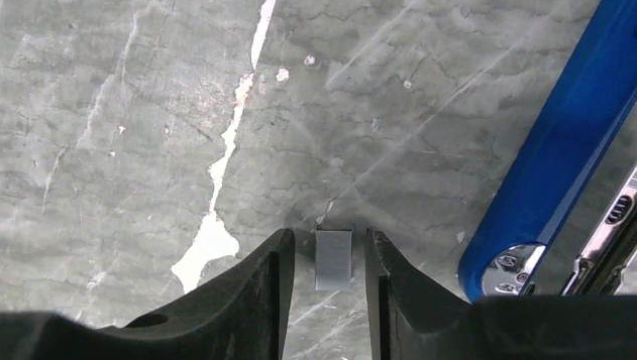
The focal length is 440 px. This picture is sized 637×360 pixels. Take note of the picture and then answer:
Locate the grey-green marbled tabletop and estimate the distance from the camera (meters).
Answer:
(62, 98), 0.133 meters

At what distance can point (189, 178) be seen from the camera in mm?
144

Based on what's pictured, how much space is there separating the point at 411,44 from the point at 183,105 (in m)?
0.068

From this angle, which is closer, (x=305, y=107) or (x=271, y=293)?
(x=271, y=293)

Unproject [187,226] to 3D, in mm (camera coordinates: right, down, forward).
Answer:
(-45, 16, 152)

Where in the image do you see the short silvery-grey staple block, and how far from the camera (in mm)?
(333, 259), 155 mm

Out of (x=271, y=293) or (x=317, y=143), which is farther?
(x=317, y=143)

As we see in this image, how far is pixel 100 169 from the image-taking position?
0.143m

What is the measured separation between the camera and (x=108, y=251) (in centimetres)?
15.8

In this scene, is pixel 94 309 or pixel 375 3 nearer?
pixel 375 3

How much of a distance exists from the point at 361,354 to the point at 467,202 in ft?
0.265

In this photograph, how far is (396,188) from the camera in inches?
5.62

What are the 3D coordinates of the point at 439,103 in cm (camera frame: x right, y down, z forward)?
(3.6, -2.3, 12.9)

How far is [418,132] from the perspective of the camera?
0.437ft

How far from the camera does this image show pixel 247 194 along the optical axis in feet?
0.477

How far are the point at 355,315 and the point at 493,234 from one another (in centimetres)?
6.2

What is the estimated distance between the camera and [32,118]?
13.6 cm

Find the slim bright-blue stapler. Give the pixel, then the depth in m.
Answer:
[589, 109], 0.118 m

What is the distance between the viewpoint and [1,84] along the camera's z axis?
0.131m

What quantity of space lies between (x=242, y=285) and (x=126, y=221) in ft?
0.252
